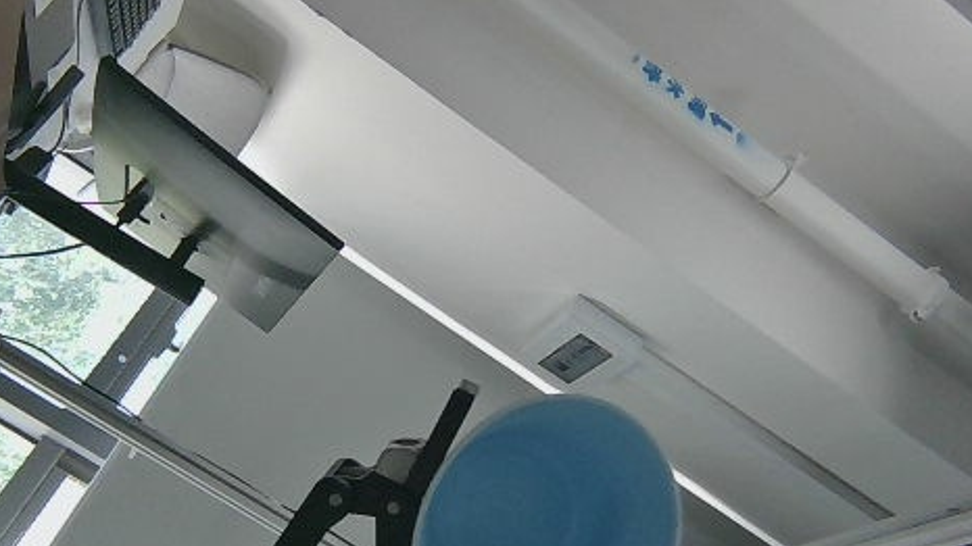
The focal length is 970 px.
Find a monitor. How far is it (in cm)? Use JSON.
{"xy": [213, 213], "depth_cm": 115.1}
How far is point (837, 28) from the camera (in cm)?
262.8
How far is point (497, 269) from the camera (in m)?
2.804
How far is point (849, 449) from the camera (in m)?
2.778
